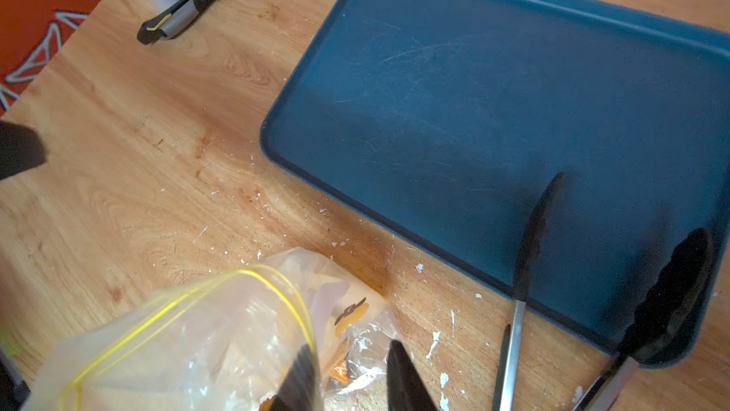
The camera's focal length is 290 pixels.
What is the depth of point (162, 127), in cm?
35.4
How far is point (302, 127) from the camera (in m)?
0.311
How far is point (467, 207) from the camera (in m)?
0.255
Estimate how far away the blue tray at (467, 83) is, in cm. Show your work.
True span ≈ 27.5 cm
Edges: (452, 265), (598, 2)
Span in the image = √((598 - 452)² + (265 - 2)²) = 301 px
Depth = focal length · true span / span in the image = 290 · 27.5 / 301 = 26.5 cm
